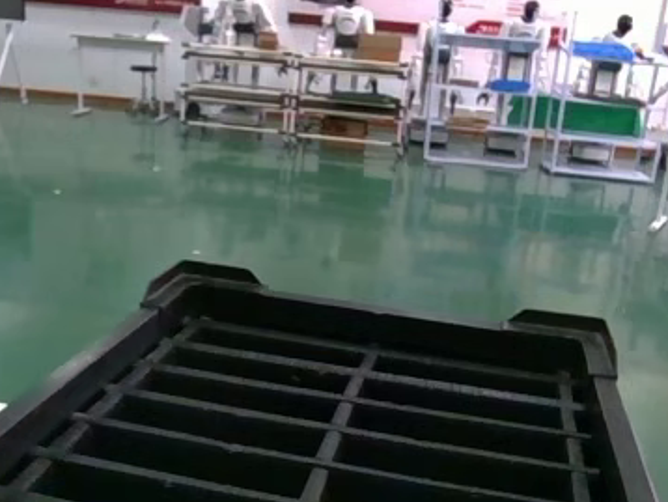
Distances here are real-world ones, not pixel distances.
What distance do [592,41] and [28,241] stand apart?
430.7cm

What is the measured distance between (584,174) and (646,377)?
327.5 centimetres

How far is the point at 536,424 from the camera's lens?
0.47m

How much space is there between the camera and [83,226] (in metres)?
3.63

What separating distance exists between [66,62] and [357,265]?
13.933 ft

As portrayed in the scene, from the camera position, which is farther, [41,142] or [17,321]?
[41,142]

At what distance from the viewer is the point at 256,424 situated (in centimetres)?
43.9

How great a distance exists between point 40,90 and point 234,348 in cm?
665.9

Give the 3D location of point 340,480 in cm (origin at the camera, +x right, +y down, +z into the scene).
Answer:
(0.3, 12.4, 39.3)

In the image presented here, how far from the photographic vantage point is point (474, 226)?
4.20 m

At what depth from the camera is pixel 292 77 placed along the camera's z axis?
19.342ft

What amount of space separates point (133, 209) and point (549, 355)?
3.63 m

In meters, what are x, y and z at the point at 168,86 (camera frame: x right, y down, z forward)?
(-1.417, -1.407, 6.309)

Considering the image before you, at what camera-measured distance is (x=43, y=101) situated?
21.601 ft

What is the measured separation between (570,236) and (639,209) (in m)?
0.98

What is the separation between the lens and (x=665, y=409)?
7.889ft

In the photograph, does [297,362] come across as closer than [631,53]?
Yes

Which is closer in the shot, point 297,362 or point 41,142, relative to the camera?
point 297,362

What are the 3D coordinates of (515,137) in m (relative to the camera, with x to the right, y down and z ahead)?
(1.435, -0.897, 5.786)

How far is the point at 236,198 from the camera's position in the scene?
429.7 centimetres

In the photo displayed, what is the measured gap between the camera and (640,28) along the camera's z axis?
5803 millimetres

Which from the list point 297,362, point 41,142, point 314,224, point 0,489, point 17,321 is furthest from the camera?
point 41,142

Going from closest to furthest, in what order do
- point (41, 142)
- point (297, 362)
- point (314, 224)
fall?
point (297, 362) < point (314, 224) < point (41, 142)
